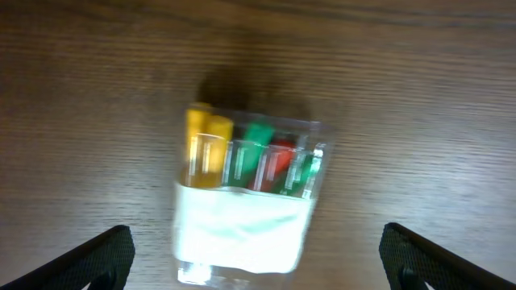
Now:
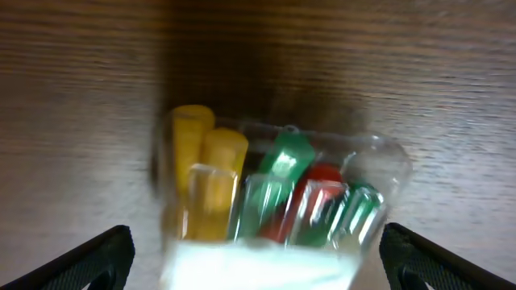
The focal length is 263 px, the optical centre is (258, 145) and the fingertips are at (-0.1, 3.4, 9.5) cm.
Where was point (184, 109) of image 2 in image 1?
[193, 103]
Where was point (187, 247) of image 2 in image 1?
[191, 192]
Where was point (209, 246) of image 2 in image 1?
[206, 190]
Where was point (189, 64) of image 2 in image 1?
[198, 77]
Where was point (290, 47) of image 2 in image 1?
[258, 67]
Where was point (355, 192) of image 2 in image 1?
[301, 154]
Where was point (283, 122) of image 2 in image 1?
[255, 112]
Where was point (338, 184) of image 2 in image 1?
[290, 148]
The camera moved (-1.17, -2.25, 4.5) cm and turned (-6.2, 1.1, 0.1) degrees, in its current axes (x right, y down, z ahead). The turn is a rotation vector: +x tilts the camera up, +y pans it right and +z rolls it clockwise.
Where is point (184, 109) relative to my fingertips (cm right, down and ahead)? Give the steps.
Match in image 1: (193, 103)
Lens distortion: small
Without the rotation = (193, 103) rotated by (6.2, -1.1, -0.1) degrees = (186, 73)
Shift in y = 73 - 109 = -36 px
Pixels from centre = 73 - 145 = -72 px
Depth = (focal length · move down - pixels from centre · move ahead) / shift = (263 · (-2.25) - (-72) · 4.5) / (-36) = (-591.75 - (-324)) / (-36) = -267.75 / (-36) = 7.4 cm
Right of the camera = (x - centre x) · depth / focal length = (184 - 258) · 7.4 / 263 = -2.1 cm
Down from the camera = (y - centre y) · depth / focal length = (109 - 145) · 7.4 / 263 = -1.0 cm
From the fingertips = (right, down, depth) - fingertips = (-2.1, -1.0, 7.4) - (-0.1, 3.4, 9.5) = (-2.0, -4.4, -2.1) cm
Between the fingers? no
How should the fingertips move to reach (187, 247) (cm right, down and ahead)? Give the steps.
Match in image 1: (191, 192)
Lens distortion: small
Without the rotation = (191, 192) rotated by (6.2, -1.1, -0.1) degrees = (187, 163)
Shift in y = 163 - 247 = -84 px
Pixels from centre = 163 - 145 = 18 px
Depth = (focal length · move down - pixels from centre · move ahead) / shift = (263 · (-2.25) - 18 · 4.5) / (-84) = (-591.75 - 81) / (-84) = -672.75 / (-84) = 8.0 cm
Right of the camera = (x - centre x) · depth / focal length = (187 - 258) · 8.0 / 263 = -2.2 cm
Down from the camera = (y - centre y) · depth / focal length = (247 - 145) · 8.0 / 263 = 3.1 cm
From the fingertips = (right, down, depth) - fingertips = (-2.2, 3.1, 8.0) - (-0.1, 3.4, 9.5) = (-2.1, -0.3, -1.5) cm
Between the fingers? maybe
